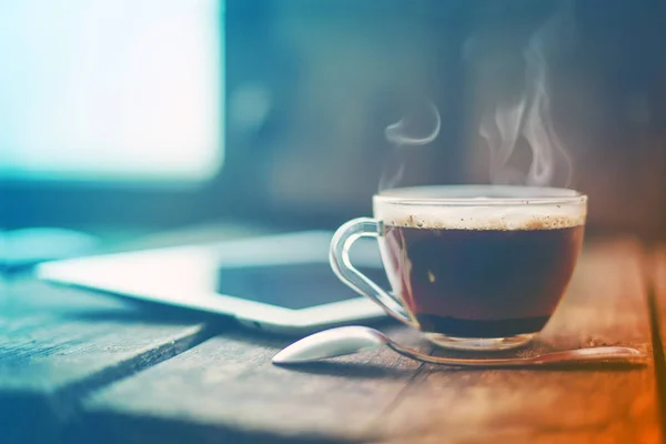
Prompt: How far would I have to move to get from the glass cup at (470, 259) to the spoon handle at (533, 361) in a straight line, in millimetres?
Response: About 46 mm, straight-line.

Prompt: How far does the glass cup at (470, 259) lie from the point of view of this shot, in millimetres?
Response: Somewhere near 418 mm.

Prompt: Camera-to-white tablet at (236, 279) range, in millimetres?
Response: I'd estimate 561 mm.

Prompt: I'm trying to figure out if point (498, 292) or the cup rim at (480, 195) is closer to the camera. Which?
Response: Point (498, 292) is in front.

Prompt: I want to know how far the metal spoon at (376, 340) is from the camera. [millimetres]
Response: It's 413 mm away.

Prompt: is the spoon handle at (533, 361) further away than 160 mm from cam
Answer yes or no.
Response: yes

